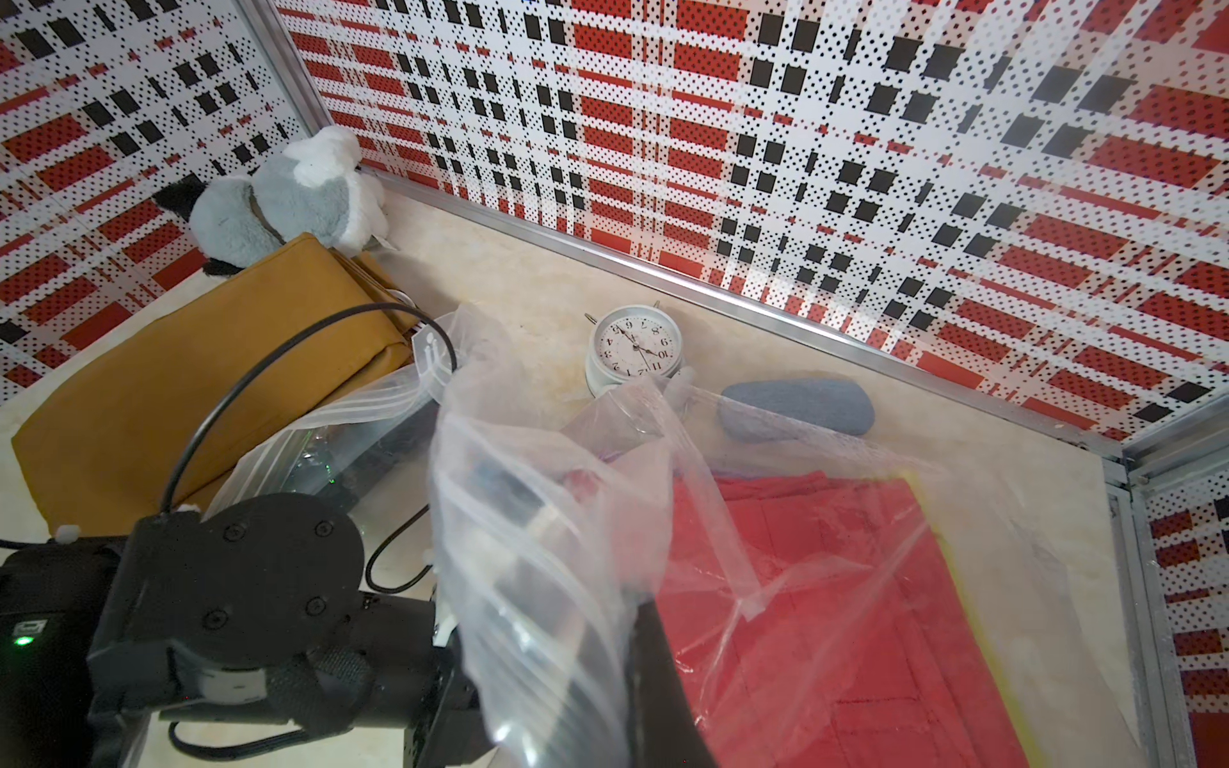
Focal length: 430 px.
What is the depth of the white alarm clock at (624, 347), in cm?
48.7
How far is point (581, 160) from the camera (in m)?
0.57
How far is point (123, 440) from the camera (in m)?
0.38
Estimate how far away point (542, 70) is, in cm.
50.2
